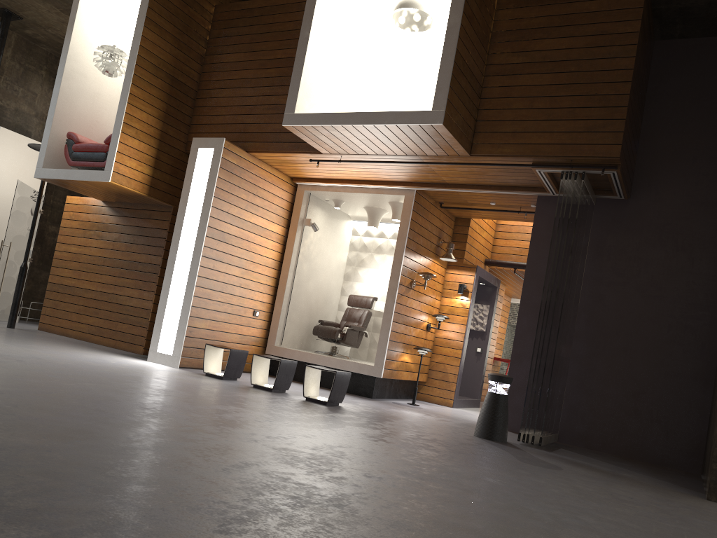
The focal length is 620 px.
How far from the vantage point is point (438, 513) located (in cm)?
301

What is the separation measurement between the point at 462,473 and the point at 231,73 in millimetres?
7031

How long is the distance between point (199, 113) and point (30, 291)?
5521mm

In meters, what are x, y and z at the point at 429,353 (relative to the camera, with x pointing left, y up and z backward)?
(-1.15, -0.86, -10.03)

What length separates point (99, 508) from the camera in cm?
219

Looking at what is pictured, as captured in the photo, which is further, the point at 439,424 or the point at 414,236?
the point at 414,236

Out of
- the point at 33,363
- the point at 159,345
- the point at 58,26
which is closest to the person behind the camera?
the point at 33,363

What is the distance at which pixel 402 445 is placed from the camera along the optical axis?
494 cm

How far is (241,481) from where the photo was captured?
9.60ft

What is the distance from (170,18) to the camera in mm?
8655

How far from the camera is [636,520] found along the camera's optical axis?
3696 millimetres

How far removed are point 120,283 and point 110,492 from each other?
7.58 m

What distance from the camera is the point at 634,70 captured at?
642 cm

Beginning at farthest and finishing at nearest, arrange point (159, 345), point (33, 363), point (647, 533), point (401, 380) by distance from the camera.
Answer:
point (401, 380), point (159, 345), point (33, 363), point (647, 533)

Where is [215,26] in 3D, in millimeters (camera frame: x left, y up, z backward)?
(2144, 4098, -9287)

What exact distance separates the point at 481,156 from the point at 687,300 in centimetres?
287

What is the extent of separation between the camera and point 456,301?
10.0 meters

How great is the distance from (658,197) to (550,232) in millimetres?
1303

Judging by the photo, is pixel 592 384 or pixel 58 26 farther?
pixel 58 26

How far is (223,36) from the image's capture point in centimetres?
918

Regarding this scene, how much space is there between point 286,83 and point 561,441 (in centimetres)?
589

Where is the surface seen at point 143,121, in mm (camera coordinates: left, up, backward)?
(2939, 2443, -8492)

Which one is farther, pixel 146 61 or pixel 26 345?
pixel 146 61
